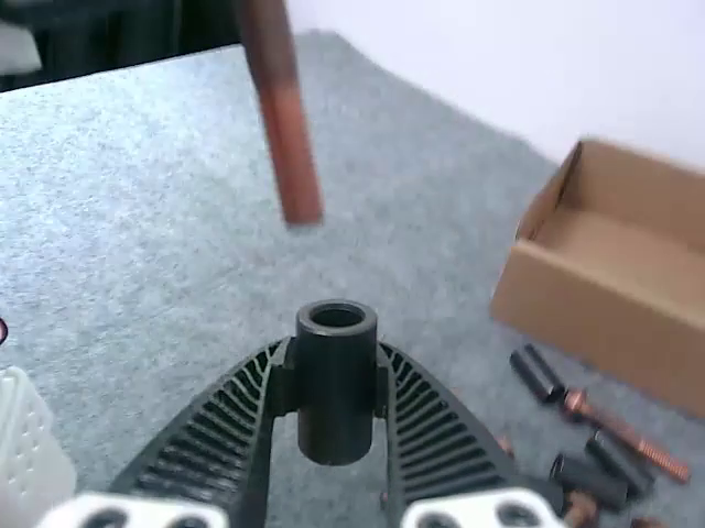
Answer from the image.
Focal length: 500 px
At its longest, the black cylindrical metal sleeve at (336, 330) measures roughly 4 cm.
The width across the black cylindrical metal sleeve at (336, 330) works out to 2 cm.
From the lens, the copper bolt at (576, 406) is about 29 cm away.
Relative to the camera, the black cylindrical metal sleeve at (336, 330) sits at a depth of 12 cm.
